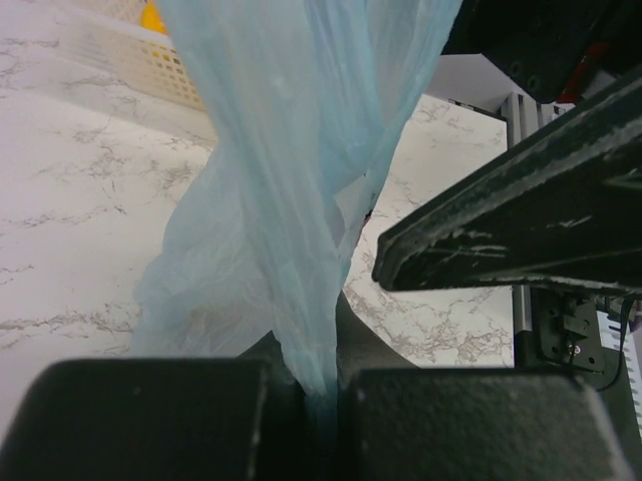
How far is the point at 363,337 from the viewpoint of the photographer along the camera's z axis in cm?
9.5

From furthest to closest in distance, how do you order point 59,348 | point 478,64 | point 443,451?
point 478,64, point 59,348, point 443,451

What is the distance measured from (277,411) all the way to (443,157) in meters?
0.49

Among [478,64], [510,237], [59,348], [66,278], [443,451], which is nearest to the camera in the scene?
[443,451]

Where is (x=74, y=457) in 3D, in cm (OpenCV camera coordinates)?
(-1.9, 1.6, 2.9)

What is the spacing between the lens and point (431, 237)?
0.06 meters

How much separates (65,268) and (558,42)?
1.230ft

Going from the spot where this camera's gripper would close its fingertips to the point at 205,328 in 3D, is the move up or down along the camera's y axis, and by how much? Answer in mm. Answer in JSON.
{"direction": "down", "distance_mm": 49}

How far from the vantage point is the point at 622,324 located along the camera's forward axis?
422 mm

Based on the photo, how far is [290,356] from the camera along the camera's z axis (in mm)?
81

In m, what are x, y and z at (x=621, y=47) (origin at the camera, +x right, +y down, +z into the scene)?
(0.088, -0.058, 0.116)

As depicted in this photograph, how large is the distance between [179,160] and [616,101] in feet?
1.36

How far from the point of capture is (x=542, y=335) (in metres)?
0.39

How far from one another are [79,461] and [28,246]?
391 mm

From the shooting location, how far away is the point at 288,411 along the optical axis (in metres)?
0.05

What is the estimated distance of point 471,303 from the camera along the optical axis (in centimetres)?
40.2

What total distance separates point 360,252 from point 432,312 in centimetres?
9.3

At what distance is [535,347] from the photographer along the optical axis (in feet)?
1.27

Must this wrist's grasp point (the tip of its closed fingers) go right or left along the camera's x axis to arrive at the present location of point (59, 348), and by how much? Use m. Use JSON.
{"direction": "left", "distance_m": 0.207}

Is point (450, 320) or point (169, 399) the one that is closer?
point (169, 399)

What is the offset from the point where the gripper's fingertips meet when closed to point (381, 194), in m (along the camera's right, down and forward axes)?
(0.064, -0.072, 0.296)

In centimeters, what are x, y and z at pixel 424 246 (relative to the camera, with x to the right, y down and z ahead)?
(1.6, 0.1, 6.2)

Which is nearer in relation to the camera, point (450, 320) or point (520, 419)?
point (520, 419)

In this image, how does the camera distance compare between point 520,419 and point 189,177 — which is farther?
point 189,177

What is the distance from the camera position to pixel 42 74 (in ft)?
1.41

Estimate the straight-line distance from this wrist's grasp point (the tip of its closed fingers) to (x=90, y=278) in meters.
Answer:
0.27

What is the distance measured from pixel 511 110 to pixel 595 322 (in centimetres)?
32.8
